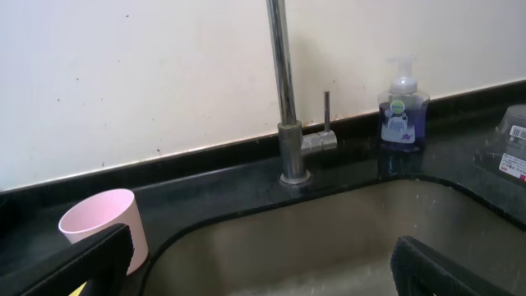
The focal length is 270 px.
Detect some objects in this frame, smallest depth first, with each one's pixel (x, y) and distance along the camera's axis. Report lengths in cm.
pink cup: [101, 210], 32.9 cm
clear plastic container: [503, 153], 39.2 cm
metal faucet: [293, 145], 42.1 cm
sink basin: [341, 243], 45.0 cm
clear plastic container: [403, 108], 48.5 cm

